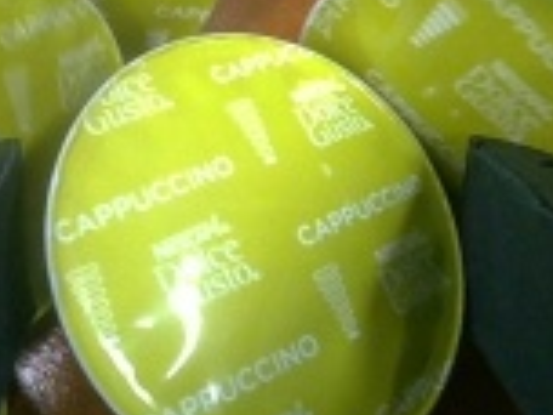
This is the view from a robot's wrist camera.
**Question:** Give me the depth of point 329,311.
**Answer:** The depth is 0.080 meters.

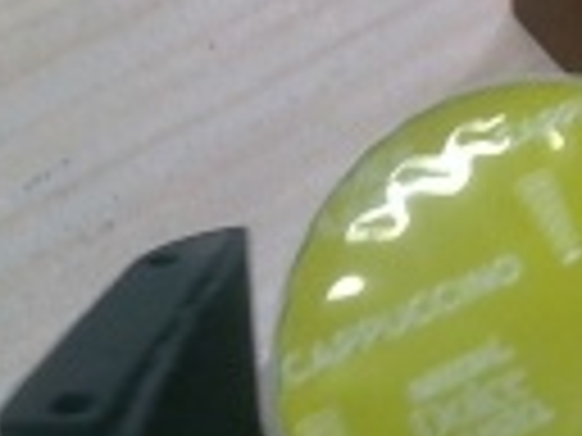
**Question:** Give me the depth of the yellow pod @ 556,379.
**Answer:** The depth is 0.079 meters.

